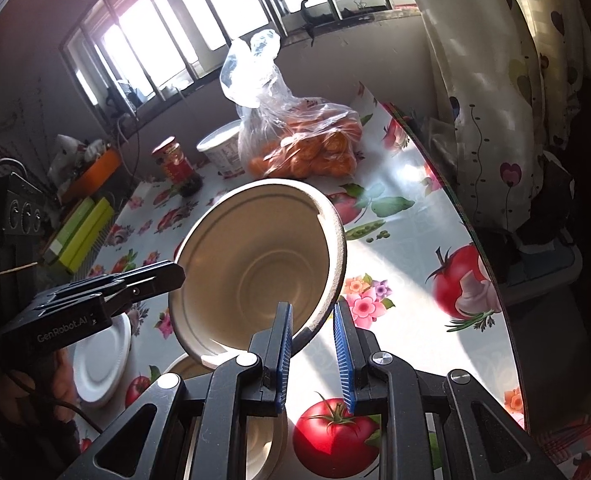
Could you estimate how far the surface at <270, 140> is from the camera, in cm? Maybe 40.6 centimeters.
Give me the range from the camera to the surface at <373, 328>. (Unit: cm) Depth: 20.0 centimeters.
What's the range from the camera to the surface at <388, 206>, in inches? Looks like 11.2 inches.
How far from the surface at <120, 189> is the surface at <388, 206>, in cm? Approximately 93.1 centimeters.
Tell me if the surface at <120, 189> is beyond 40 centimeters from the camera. yes
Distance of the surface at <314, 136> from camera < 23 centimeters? no
